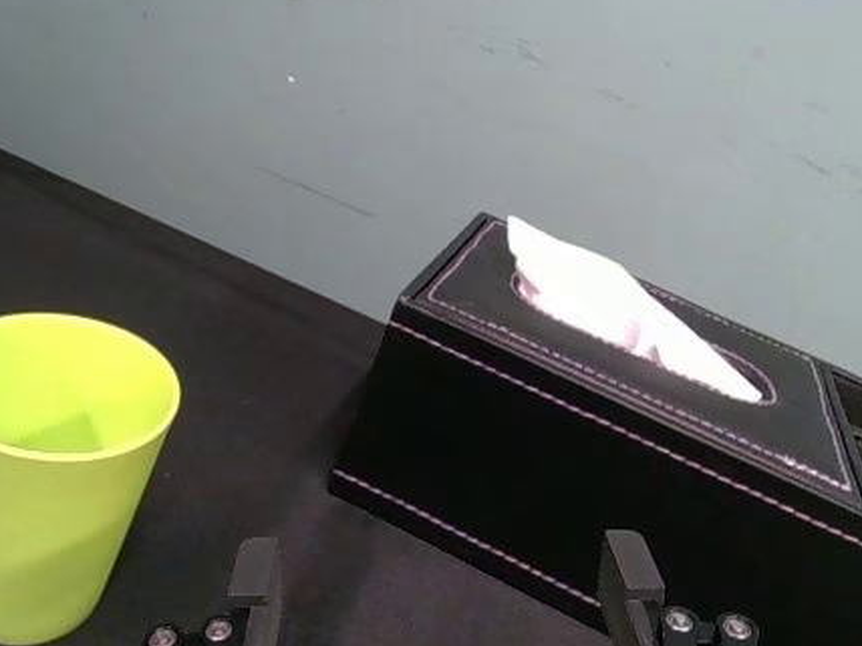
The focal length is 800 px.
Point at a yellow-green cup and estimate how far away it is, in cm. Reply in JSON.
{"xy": [53, 407], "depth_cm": 24.1}
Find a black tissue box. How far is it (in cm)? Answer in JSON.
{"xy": [832, 508], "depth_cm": 25.5}
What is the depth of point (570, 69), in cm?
61.3
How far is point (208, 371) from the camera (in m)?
0.371
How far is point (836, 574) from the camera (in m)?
0.262
